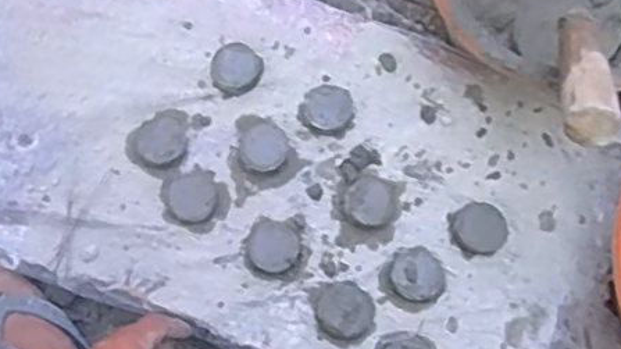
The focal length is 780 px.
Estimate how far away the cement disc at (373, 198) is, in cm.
67.2
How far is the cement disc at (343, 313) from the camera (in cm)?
65.1
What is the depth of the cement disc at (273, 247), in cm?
66.2
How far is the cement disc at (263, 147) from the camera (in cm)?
68.2
